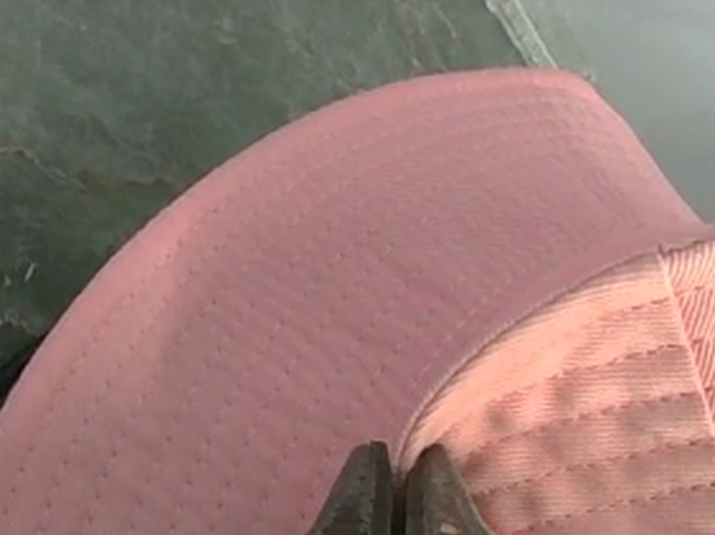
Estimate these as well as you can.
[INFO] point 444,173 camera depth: 7 in
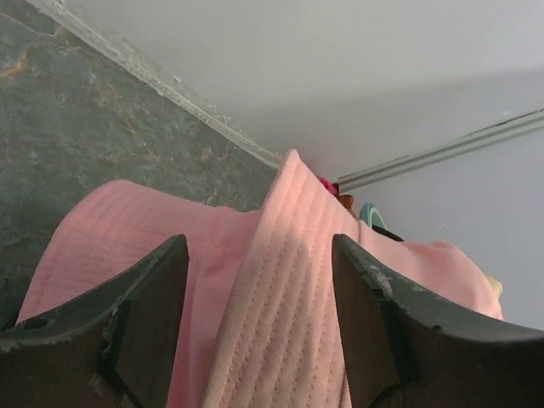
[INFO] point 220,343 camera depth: 5 in
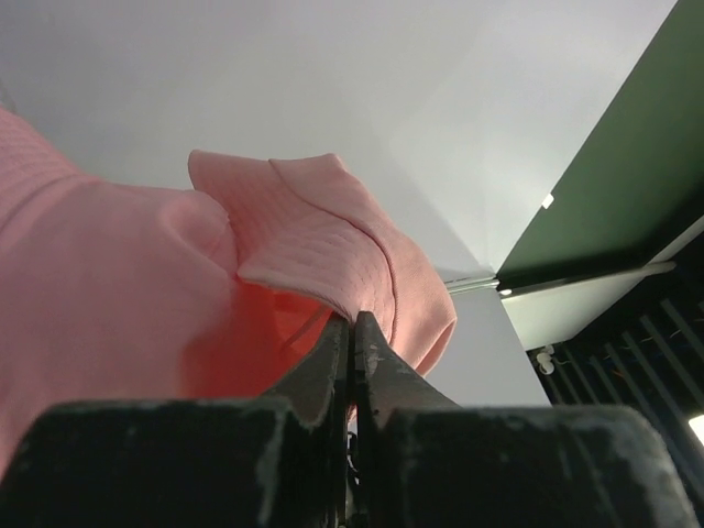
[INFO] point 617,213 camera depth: 59 in
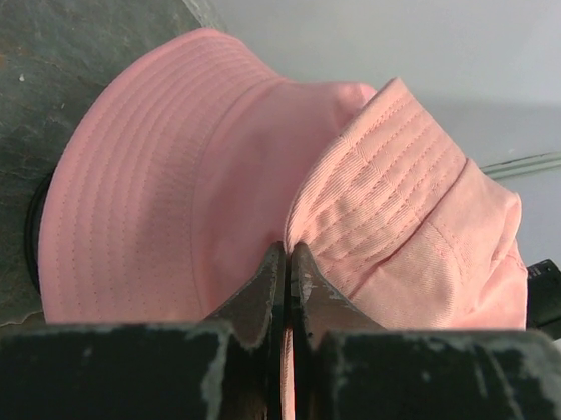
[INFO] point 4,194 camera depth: 10 in
